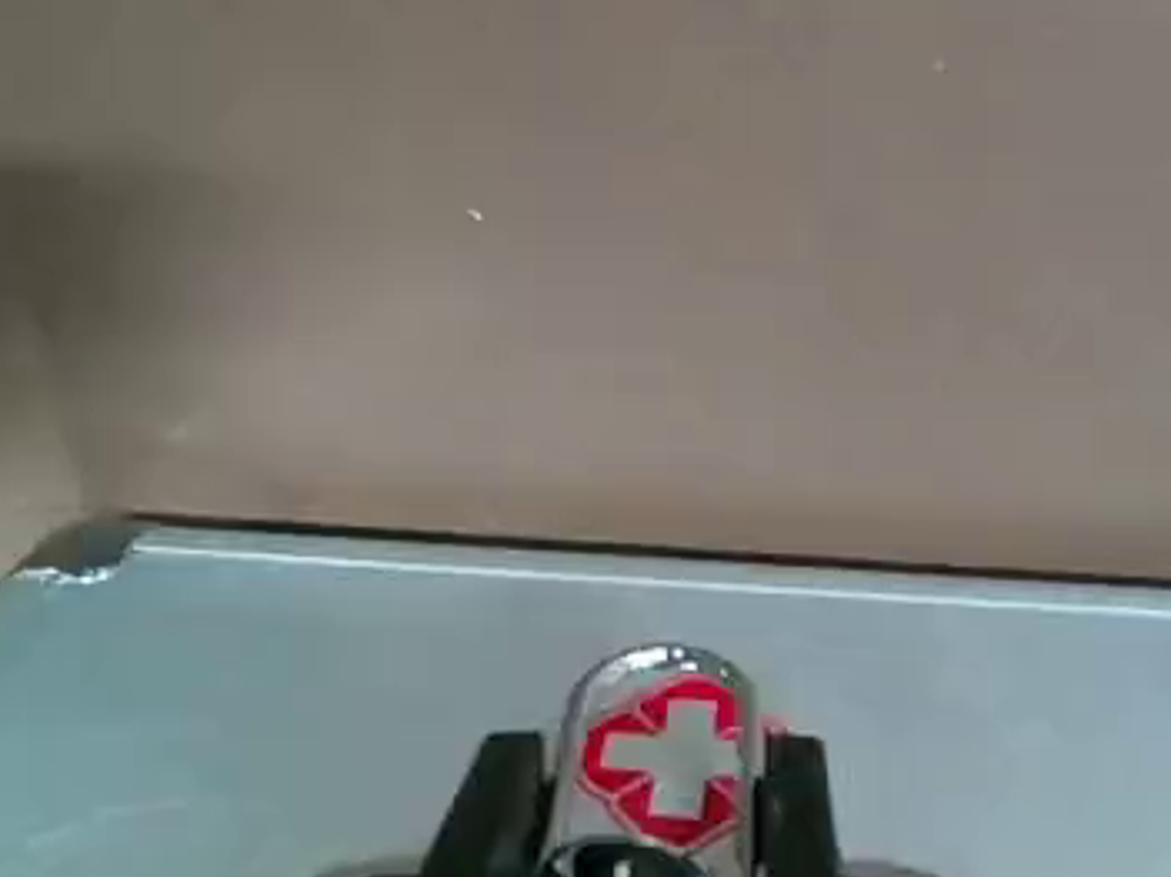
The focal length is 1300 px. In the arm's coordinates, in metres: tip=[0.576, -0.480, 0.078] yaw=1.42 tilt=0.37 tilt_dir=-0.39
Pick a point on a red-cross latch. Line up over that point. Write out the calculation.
Red-cross latch: pixel (658, 761)
Spot straight below the gripper: (676, 718)
Offset right in the picture ≈ 0.000 m
Offset up in the picture ≈ 0.005 m (measured in the arm's xy plane; from this camera angle, the point appears below the landing spot)
Picture right, in the arm's axes = (cos(yaw), sin(yaw)) = (cos(1.42), sin(1.42)) = (0.150, 0.989)
Picture up, in the arm's axes = (-sin(yaw), cos(yaw)) = (-0.989, 0.150)
Move = offset right × picture right + offset up × picture up = 0.000 × (0.150, 0.989) + 0.005 × (-0.989, 0.150) = (-0.005, 0.001) m
Goal = tip + move = (0.576, -0.480) + (-0.005, 0.001) = (0.571, -0.479) m
Length of the move = √((-0.005)² + 0.001²) = 0.005 m
Lined up before the move (within 0.02 m)? 0.005 < 0.02, so yes
